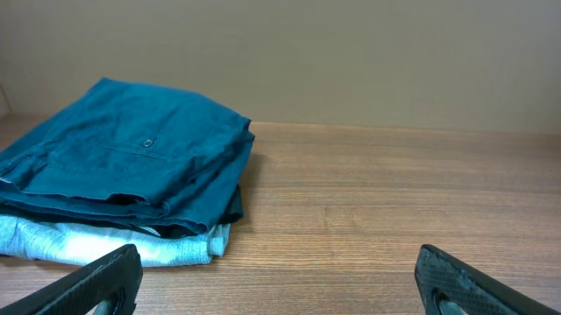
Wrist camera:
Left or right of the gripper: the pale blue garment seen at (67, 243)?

Left

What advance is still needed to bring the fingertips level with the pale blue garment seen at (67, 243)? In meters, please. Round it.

0.14 m

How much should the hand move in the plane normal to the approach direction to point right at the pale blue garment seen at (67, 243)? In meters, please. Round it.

0.21 m to the left, then 0.12 m down

